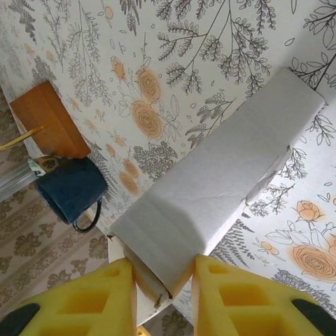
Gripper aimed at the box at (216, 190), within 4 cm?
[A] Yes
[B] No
[A]
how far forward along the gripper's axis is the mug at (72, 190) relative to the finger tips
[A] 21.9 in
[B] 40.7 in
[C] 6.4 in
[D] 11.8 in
[D]
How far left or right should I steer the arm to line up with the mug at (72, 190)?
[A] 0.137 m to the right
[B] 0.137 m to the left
[B]
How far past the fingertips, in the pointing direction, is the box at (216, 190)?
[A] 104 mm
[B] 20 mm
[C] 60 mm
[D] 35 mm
[B]
